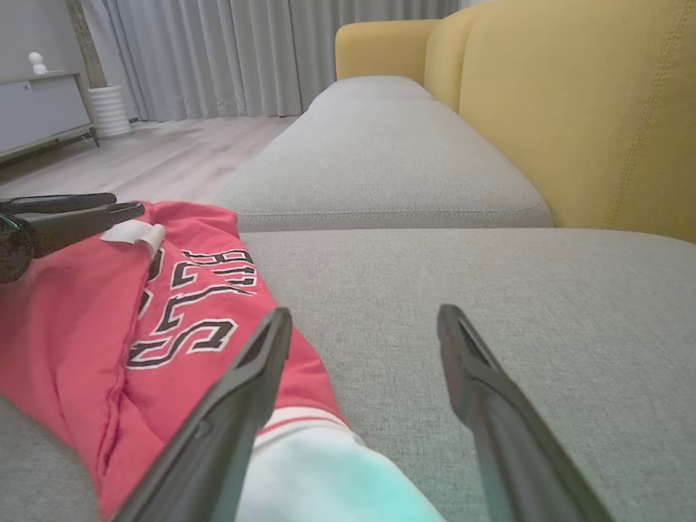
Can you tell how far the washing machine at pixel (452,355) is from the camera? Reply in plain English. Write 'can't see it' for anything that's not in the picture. can't see it
Is a yellow backrest in the frame? Yes
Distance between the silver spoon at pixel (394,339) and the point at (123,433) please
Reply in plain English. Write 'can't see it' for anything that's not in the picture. can't see it
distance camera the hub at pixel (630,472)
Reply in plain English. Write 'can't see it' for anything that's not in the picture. can't see it
